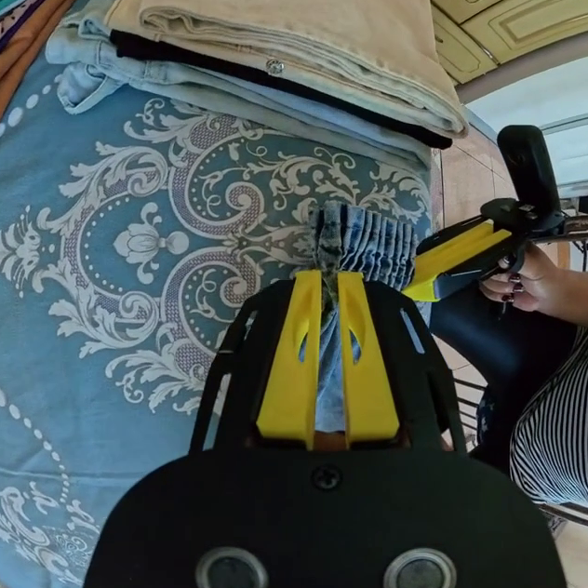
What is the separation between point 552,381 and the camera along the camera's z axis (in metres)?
0.366

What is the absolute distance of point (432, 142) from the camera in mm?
312

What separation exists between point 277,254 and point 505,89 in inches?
81.09

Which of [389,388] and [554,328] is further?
[554,328]

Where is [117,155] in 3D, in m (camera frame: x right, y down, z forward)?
(-0.197, -0.145, 0.225)

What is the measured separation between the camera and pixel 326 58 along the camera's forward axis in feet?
0.576

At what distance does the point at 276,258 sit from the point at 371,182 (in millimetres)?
176

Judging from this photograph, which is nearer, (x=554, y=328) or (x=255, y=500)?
(x=255, y=500)

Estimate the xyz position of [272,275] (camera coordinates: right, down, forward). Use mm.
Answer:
(-25, -21, 301)

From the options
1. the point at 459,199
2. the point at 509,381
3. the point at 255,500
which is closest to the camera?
the point at 255,500

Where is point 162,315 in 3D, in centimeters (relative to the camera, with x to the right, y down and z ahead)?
(-14.1, 2.4, 26.1)

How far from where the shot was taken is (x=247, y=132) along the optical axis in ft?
0.898

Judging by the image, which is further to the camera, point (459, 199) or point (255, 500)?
point (459, 199)

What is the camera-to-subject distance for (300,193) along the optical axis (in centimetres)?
30.3

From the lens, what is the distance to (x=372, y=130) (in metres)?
0.290

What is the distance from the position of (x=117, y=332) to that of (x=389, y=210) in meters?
0.381

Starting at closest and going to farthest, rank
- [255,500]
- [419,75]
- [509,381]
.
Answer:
[255,500]
[419,75]
[509,381]

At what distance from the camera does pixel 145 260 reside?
0.250m

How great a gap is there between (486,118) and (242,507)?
8.141 ft

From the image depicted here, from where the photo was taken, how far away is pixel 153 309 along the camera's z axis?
0.843ft

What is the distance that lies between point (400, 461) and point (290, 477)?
25 millimetres

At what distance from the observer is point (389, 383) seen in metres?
0.072
